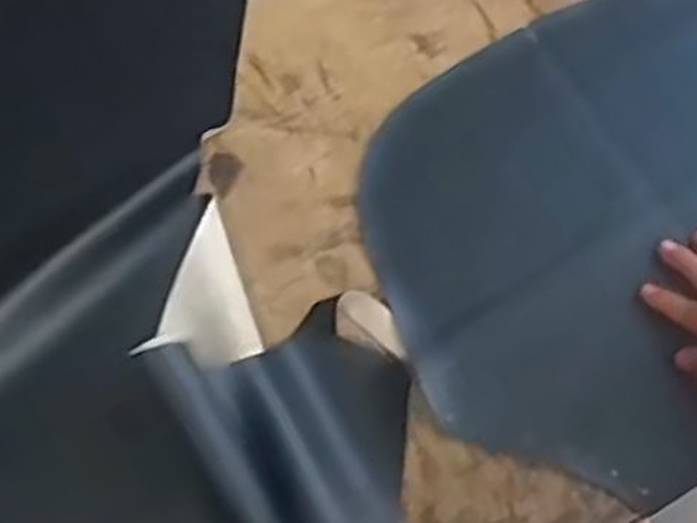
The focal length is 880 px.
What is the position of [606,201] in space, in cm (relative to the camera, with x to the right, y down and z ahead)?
(20.8, -4.8, 69.2)

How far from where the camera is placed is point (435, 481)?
0.630m

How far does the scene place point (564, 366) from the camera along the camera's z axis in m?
0.645

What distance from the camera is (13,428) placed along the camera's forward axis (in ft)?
2.107

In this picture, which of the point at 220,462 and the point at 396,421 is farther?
the point at 396,421

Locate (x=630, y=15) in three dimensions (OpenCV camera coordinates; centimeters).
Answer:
(24.9, -21.8, 74.5)

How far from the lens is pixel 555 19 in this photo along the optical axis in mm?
756

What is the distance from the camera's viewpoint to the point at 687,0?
74.0cm

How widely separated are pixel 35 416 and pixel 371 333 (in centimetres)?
23.3

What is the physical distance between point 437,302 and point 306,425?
13.1 cm

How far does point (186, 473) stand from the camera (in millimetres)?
646

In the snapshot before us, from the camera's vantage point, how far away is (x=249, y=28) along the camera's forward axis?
30.93 inches

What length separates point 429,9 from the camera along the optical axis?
30.51 inches

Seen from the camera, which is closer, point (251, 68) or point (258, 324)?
point (258, 324)

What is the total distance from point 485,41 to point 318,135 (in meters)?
0.174

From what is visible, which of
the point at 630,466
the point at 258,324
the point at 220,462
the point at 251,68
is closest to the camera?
the point at 220,462

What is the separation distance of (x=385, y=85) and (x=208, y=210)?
18.1cm

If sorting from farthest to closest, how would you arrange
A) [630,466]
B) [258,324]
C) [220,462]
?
[258,324], [630,466], [220,462]

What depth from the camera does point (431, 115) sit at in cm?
72.1

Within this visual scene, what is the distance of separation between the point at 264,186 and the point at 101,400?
0.199m

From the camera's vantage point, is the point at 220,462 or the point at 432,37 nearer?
the point at 220,462

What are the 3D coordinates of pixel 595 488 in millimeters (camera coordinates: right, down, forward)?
(172, 157, 614)

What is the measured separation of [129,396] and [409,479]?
204 millimetres
